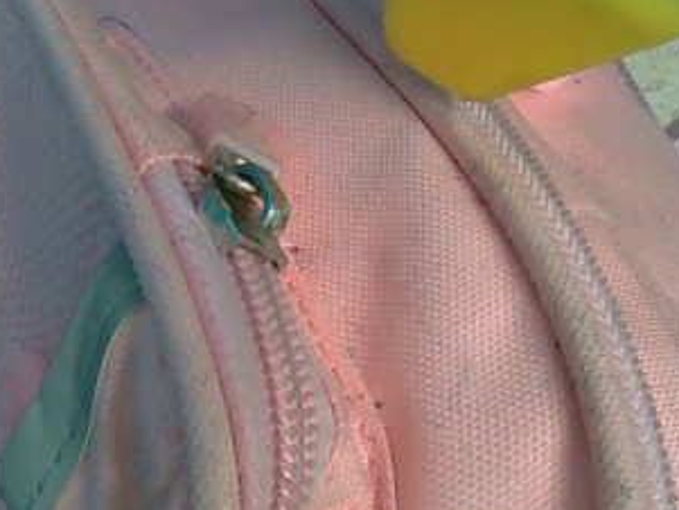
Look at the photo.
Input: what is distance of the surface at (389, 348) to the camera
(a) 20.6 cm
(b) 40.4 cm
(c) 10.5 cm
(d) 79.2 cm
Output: (c) 10.5 cm
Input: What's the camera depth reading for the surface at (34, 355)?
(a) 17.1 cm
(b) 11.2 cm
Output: (b) 11.2 cm
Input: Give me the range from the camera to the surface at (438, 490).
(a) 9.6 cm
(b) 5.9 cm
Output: (a) 9.6 cm
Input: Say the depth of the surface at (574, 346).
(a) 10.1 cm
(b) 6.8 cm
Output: (a) 10.1 cm
